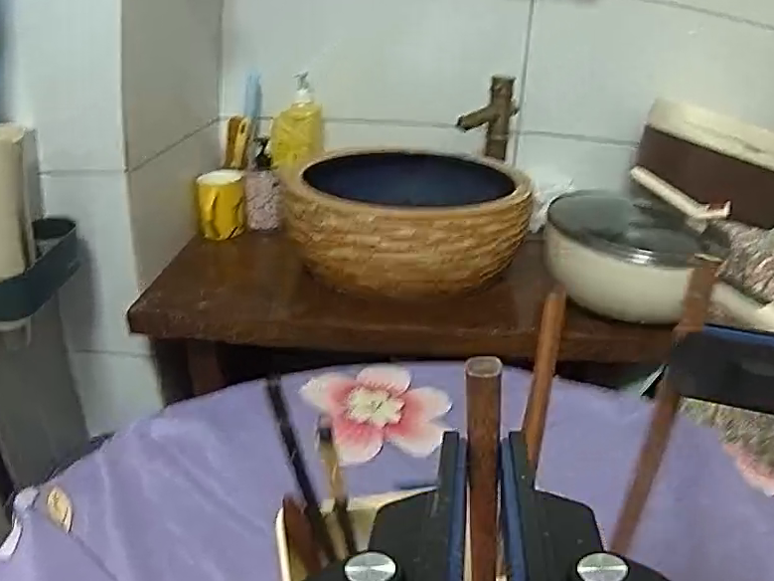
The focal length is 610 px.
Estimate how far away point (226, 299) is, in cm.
81.8
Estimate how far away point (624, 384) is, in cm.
90.6
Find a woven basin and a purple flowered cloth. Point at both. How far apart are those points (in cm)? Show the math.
Woven basin: at (393, 225), depth ≈ 76.3 cm
Purple flowered cloth: at (168, 516), depth ≈ 44.1 cm
Offset in the image plane ≈ 31.3 cm
Depth offset = 76.3 - 44.1 = 32.2 cm
Straight-line distance = √(offset in the image plane² + depth offset²) = √(31.3² + 32.2²) = 44.9 cm
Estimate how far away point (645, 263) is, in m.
0.77
